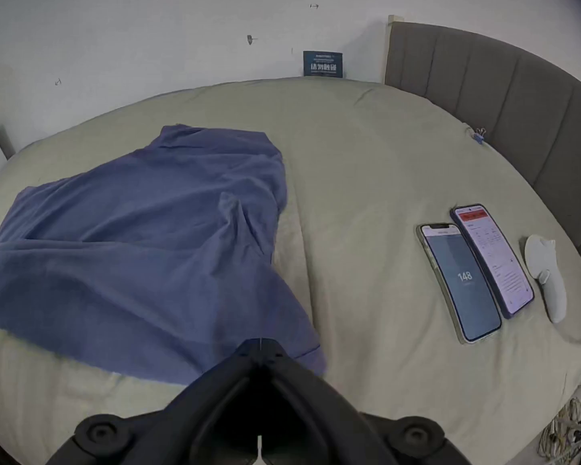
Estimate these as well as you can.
[request] Depth of the spot at pixel (125, 125) from the viewer?
[reply] 50.8 centimetres
[request] Are the camera and the spot at pixel (214, 45) more than 180 centimetres apart? Write 1 for yes and 0 for no.
[reply] 0
[request] Estimate the distance from the camera to the spot at pixel (247, 332).
[reply] 15.9 centimetres
[request] closest to cam between the spot at pixel (351, 184) and the spot at pixel (91, 332)?
[reply] the spot at pixel (91, 332)
[request] What distance separates the spot at pixel (160, 111) from the camera?
[reply] 56.0 centimetres
[request] What's the depth of the spot at pixel (409, 380) in this frame?
[reply] 14.4 centimetres
[request] what is distance between the spot at pixel (125, 125) and the spot at pixel (409, 380)
[reply] 81.6 centimetres
[request] I want to know how far the spot at pixel (351, 184) is from the spot at pixel (247, 332).
[reply] 22.3 centimetres
